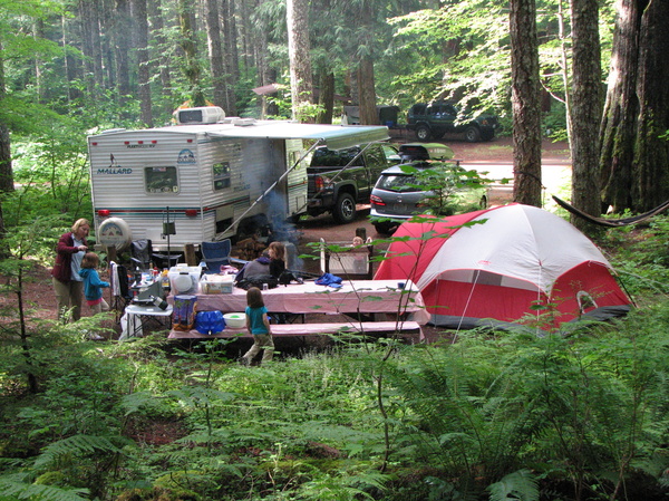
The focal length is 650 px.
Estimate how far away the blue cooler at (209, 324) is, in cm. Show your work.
Edge pixels: (194, 324), (225, 324)
Actual size ≈ 38.4 cm
Size in pixels = 225 − 194 = 31 px
Distance from the camera = focal length × actual size ÷ size in pixels = 650 × 38.4 ÷ 31 = 805.2 cm
